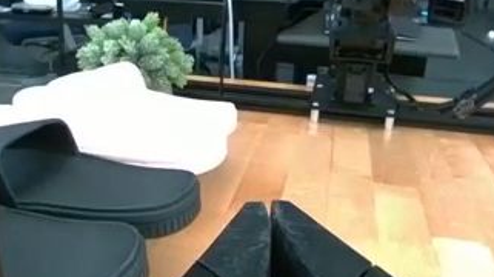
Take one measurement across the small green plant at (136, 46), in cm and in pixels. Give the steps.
Actual span ≈ 14.9 cm
Opposite edges: (86, 32), (193, 62)
Span in the image = √((193 - 86)² + (62 - 32)²) = 111 px
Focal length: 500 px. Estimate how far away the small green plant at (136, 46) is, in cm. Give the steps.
Distance from the camera = focal length · actual span / span in the image = 500 · 14.9 / 111 = 67.1 cm
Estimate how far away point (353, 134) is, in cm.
68.7
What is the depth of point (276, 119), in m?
0.739
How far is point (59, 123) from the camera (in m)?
0.403
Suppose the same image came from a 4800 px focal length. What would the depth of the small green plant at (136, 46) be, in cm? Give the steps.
Distance from the camera = focal length · actual span / span in the image = 4800 · 14.9 / 111 = 644.3 cm
